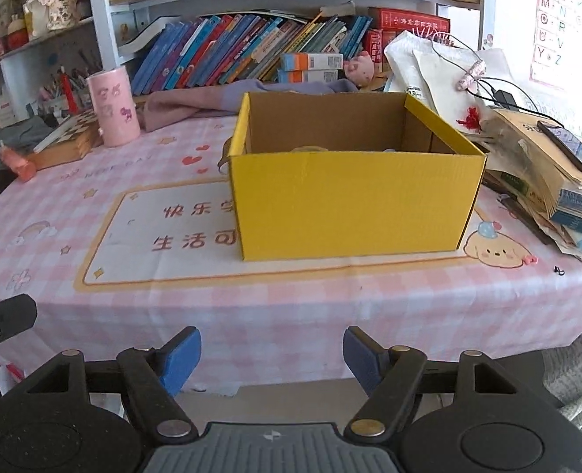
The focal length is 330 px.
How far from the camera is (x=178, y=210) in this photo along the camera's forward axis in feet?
1.303

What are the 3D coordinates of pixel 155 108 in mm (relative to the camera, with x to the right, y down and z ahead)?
(-294, -286, 649)

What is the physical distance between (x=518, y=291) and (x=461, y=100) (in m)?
0.398

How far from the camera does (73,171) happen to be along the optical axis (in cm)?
51.8

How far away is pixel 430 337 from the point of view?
33.1 cm

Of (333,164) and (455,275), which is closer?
(333,164)

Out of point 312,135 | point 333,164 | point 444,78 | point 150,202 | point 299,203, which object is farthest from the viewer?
point 444,78

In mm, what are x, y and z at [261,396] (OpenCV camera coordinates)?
(-85, 485, 917)

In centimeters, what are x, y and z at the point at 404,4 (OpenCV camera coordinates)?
(35.3, -70.4, 77.7)

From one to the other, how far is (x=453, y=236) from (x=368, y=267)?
10.1cm

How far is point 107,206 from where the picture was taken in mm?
415

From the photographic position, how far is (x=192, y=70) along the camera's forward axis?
733 mm

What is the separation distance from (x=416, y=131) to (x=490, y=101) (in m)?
0.257

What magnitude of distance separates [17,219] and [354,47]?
817 mm

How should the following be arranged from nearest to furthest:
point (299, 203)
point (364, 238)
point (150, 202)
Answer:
point (299, 203), point (364, 238), point (150, 202)

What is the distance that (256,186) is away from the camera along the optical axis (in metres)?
0.268

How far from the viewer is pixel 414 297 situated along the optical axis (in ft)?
0.953

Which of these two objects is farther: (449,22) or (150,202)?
(449,22)

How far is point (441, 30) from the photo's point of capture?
696 millimetres

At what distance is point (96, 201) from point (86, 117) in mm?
392

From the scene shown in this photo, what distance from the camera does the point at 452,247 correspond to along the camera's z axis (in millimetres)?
329

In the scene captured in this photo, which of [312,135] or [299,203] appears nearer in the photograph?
[299,203]

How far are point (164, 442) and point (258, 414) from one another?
0.959 meters
